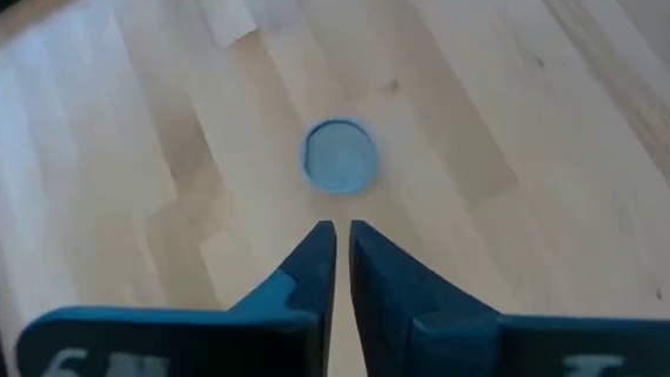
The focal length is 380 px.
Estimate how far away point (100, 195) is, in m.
0.393
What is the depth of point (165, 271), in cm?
36.5
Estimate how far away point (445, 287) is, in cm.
6.6
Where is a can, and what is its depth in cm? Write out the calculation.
Position in the image: (339, 156)
Opposite edges: (340, 118), (340, 194)
Apparent size = 194 - 118 = 76 px
True size ≈ 7.0 cm
Depth = focal length · true size / apparent size = 380 · 7.0 / 76 = 35.0 cm
